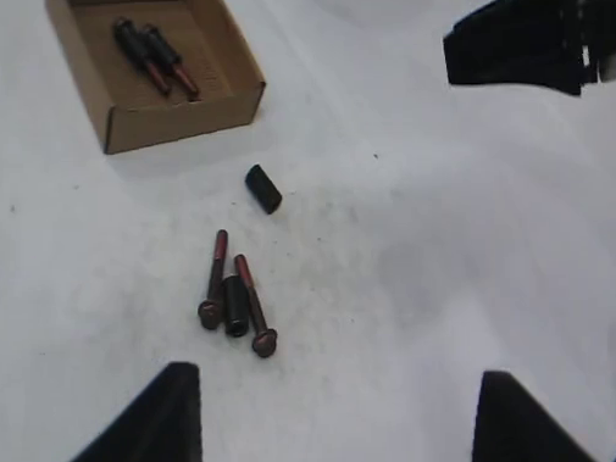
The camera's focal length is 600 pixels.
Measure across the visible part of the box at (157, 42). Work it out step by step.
True size ≈ 13.6 cm
Endpoints: (69, 62), (236, 25)
Size in pixels = √((236 − 69)² + (62 − 25)²) = 171 px
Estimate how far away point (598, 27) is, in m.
0.28
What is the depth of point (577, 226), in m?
0.63
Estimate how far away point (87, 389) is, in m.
0.36
